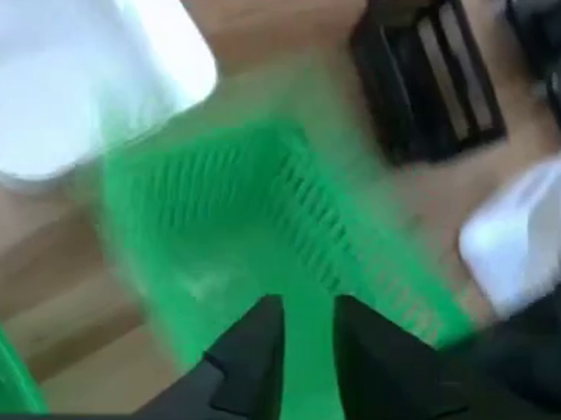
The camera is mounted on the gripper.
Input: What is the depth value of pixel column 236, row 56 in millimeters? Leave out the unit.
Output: 402
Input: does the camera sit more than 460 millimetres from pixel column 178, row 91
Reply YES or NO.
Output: NO
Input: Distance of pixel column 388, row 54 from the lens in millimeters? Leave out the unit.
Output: 420
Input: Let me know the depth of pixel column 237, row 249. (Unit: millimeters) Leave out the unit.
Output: 373
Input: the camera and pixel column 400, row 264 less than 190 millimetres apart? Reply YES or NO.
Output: NO
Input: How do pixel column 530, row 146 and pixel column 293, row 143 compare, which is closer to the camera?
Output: pixel column 293, row 143
